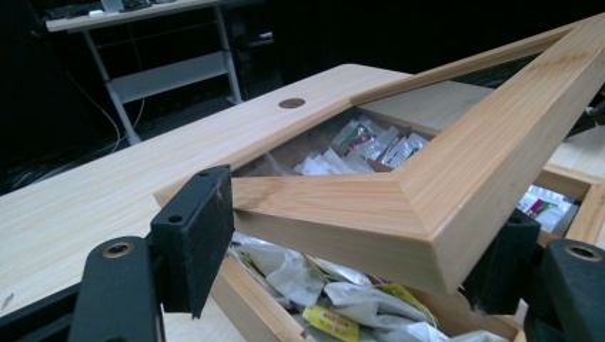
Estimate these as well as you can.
1. If you measured straight from the spot at (x=357, y=100) to the spot at (x=106, y=97) with a ruler, what would you get?
1.98 m.
2. between the spot at (x=106, y=97) and the spot at (x=59, y=64) which is further from camera
The spot at (x=106, y=97).
3. Range to the spot at (x=357, y=100)?
0.34 m.
4. Estimate the distance from the camera to the spot at (x=287, y=17).
1.62 m.
5. Quick one: depth of the spot at (x=100, y=40)?
1.69 m.
